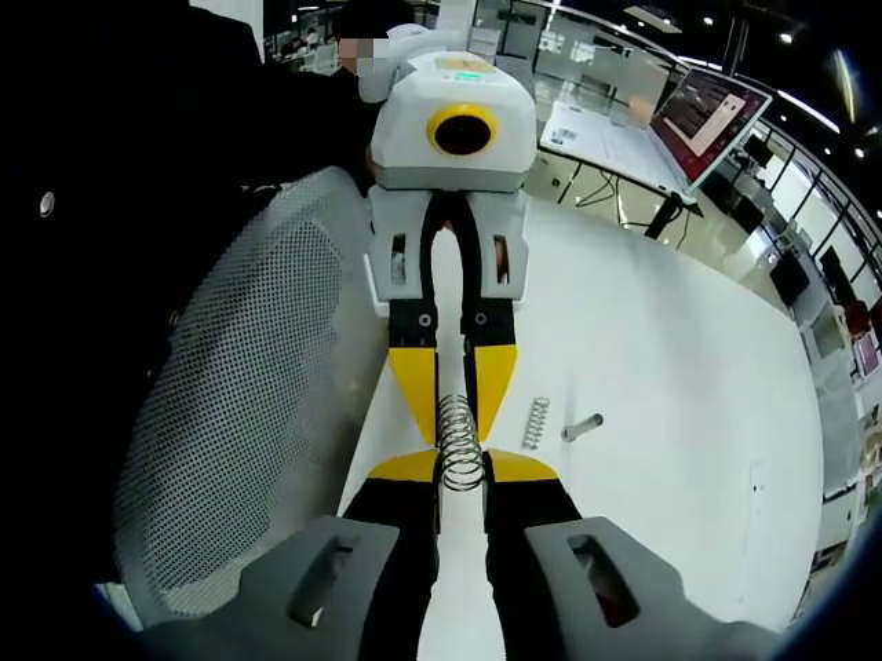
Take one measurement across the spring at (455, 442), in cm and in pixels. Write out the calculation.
Real size ≈ 1.7 cm
Edge pixels: (438, 444), (477, 441)
Size in pixels = √((477 − 438)² + (444 − 441)²) = 39 px
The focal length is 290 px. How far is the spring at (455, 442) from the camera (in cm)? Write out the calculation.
Distance = focal length × real size ÷ size in pixels = 290 × 1.7 ÷ 39 = 12.6 cm
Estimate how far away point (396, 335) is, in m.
0.13
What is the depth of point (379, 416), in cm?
26.1
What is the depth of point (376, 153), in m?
0.11
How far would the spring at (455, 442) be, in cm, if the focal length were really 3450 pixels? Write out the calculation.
Distance = focal length × real size ÷ size in pixels = 3450 × 1.7 ÷ 39 = 150.4 cm
